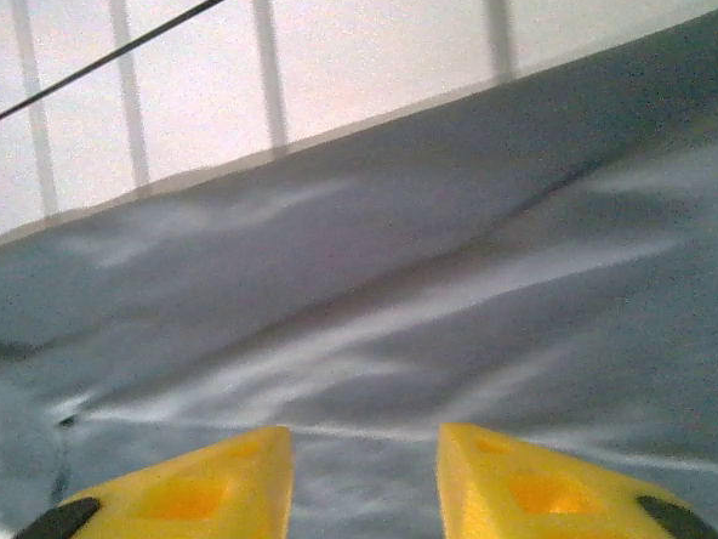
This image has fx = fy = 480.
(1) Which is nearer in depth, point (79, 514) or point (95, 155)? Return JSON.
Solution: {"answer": "point (79, 514)"}
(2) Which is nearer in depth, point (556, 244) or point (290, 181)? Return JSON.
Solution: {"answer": "point (556, 244)"}
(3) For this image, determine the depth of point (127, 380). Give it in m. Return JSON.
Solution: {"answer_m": 0.284}
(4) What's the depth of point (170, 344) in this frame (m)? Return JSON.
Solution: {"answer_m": 0.261}
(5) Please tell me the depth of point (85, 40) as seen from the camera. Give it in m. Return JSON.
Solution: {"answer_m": 0.276}
